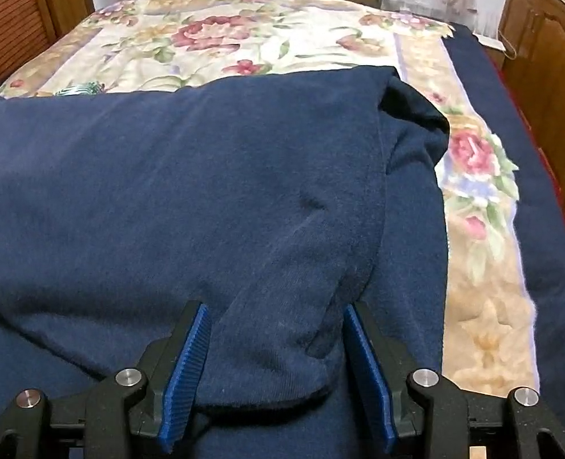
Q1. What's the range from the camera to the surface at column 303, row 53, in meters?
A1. 0.868 m from the camera.

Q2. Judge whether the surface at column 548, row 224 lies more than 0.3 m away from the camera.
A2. Yep

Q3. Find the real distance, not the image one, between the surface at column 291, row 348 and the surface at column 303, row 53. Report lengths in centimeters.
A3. Around 91.5 cm, point to point.

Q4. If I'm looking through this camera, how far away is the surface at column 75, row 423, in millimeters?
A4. Looks like 62 mm.

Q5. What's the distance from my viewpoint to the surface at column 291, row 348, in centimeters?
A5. 10.4 cm.

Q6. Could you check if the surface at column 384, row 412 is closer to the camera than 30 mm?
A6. Nope

